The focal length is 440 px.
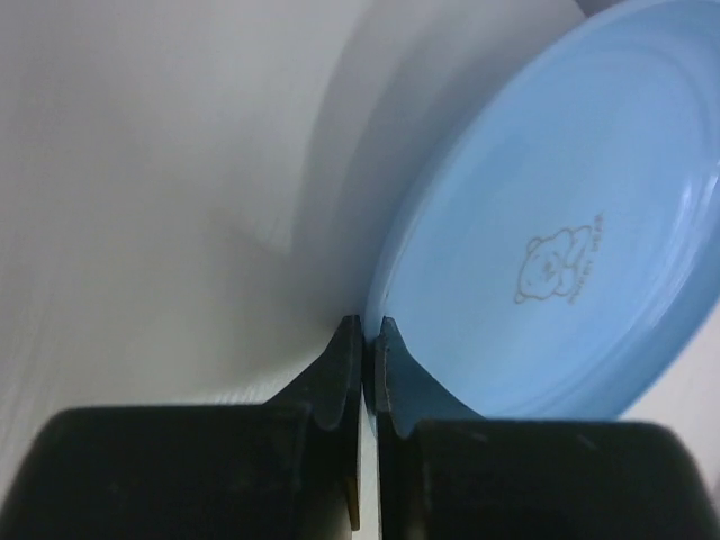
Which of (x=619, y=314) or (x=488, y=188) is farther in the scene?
(x=619, y=314)

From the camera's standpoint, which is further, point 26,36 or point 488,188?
point 488,188

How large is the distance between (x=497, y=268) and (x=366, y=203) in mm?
61

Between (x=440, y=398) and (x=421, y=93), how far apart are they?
0.10 m

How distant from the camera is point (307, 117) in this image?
0.12m

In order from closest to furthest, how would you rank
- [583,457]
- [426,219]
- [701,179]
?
[583,457] < [426,219] < [701,179]

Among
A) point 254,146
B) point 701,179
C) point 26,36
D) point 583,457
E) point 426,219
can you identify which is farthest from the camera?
point 701,179

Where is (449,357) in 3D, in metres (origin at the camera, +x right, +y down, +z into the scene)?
(0.032, 0.034, 0.170)

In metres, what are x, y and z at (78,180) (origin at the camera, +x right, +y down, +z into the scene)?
(-0.062, -0.019, 0.093)

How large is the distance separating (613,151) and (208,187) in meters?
0.15

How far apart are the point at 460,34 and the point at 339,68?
4.6cm

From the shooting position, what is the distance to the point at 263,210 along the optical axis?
0.389 feet

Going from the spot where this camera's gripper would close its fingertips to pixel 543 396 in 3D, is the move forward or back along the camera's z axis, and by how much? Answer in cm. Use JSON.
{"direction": "forward", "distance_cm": 6.3}

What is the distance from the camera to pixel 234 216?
0.377ft

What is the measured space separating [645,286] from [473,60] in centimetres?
14.8

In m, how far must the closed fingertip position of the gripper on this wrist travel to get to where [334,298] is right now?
0.02

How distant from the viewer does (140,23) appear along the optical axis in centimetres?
9.2

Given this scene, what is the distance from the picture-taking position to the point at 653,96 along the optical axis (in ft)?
0.52

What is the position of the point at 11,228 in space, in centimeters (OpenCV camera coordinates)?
(-7.3, -0.9, 9.0)

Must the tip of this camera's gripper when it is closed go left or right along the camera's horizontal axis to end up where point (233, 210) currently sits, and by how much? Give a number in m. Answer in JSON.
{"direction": "left", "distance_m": 0.035}

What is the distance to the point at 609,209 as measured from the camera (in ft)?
0.59

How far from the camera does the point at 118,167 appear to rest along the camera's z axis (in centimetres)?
9.7

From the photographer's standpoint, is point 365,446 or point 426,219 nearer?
point 365,446

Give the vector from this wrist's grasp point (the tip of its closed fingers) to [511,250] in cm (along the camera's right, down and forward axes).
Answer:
(5.4, -2.7, 1.5)

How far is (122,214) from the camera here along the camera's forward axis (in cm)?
10.0

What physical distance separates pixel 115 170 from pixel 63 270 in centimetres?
2.5

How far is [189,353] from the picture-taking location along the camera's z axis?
119 millimetres
